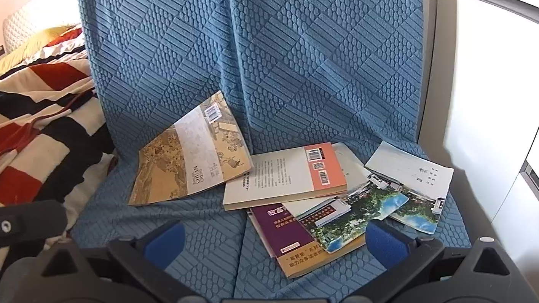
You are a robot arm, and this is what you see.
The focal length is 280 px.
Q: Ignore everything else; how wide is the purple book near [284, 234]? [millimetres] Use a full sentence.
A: The true width of the purple book near [284, 234] is 56 mm.
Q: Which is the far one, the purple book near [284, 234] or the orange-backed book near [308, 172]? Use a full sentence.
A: Of the purple book near [284, 234] and the orange-backed book near [308, 172], the camera is farther from the orange-backed book.
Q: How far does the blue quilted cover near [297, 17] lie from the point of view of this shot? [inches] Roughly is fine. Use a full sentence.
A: Relative to the camera, the blue quilted cover near [297, 17] sits at a depth of 17 in.
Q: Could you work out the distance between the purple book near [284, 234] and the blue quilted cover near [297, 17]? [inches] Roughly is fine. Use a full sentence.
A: distance from the purple book near [284, 234] to the blue quilted cover near [297, 17] is roughly 14 in
